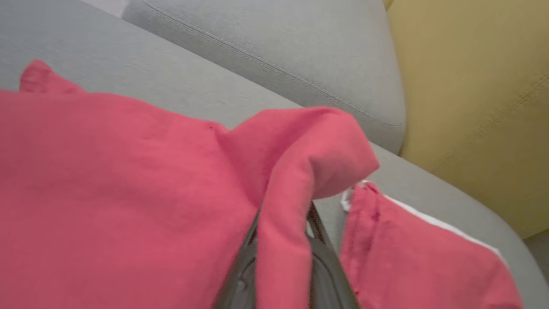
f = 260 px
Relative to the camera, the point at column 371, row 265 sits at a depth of 16 centimetres.
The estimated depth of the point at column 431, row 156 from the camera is 47 centimetres.
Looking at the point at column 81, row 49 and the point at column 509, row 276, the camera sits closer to the point at column 509, row 276.
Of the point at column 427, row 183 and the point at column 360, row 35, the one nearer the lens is the point at column 427, row 183.
